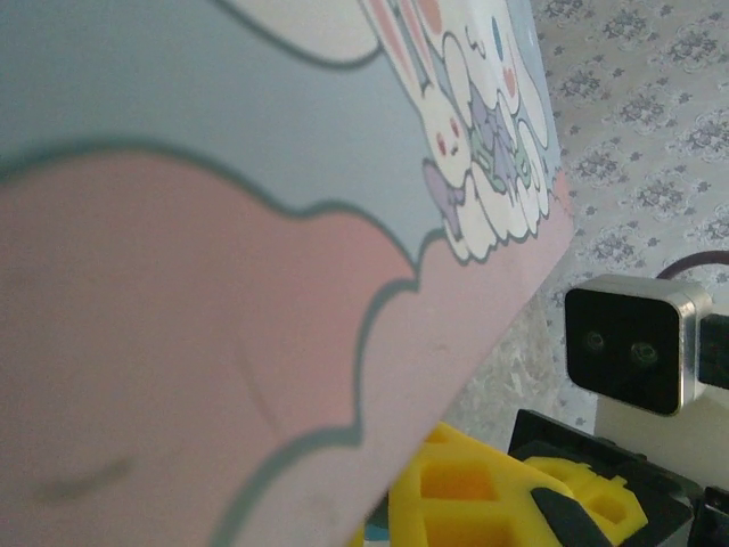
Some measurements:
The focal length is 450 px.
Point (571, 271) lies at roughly 24.2 inches from the camera.
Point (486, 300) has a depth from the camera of 3.3 inches.
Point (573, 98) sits 23.8 inches from the camera.
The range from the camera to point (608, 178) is 23.1 inches.
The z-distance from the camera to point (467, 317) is 3.0 inches.
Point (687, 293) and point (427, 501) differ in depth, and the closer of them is point (427, 501).
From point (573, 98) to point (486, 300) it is 24.9 inches.
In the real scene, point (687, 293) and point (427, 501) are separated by 4.6 inches, point to point.
